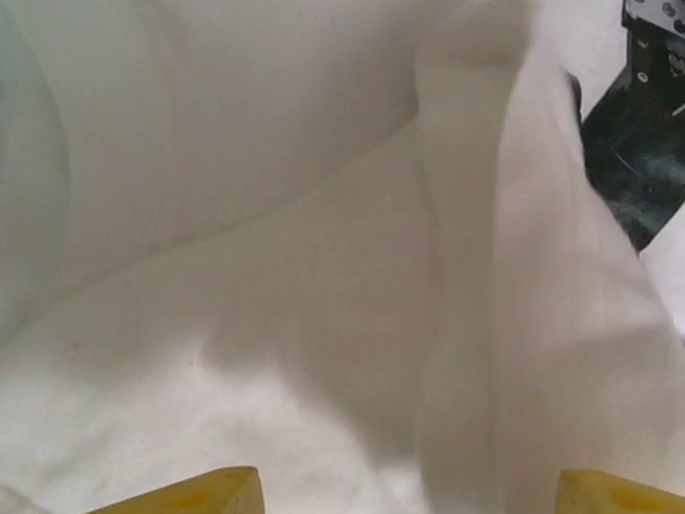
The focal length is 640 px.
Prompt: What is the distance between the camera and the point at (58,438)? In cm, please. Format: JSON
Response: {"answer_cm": 16.6}

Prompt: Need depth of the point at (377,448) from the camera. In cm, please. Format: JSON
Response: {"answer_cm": 16.7}

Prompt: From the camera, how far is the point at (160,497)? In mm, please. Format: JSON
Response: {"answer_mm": 82}

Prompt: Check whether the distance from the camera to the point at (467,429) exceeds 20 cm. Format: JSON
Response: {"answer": false}

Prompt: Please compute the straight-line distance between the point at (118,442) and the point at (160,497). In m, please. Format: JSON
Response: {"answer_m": 0.092}

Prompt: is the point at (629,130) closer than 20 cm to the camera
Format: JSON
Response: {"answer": true}

